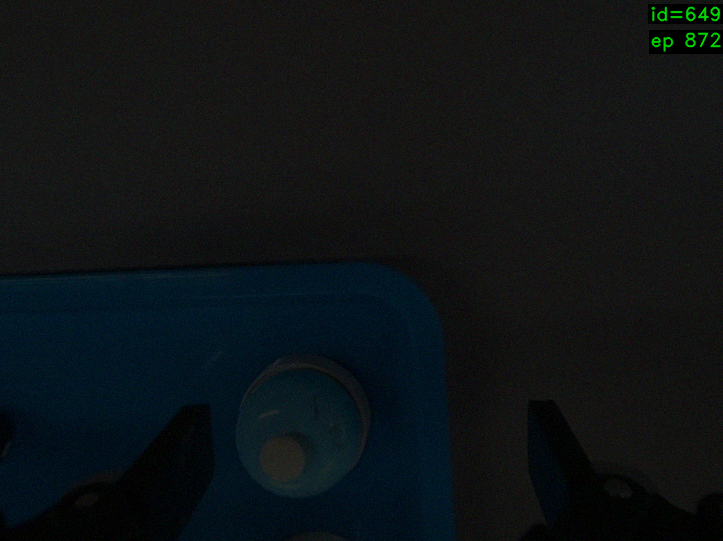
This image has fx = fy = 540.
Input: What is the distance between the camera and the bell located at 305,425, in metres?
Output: About 0.23 m.
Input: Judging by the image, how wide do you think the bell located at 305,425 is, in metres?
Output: About 0.06 m.
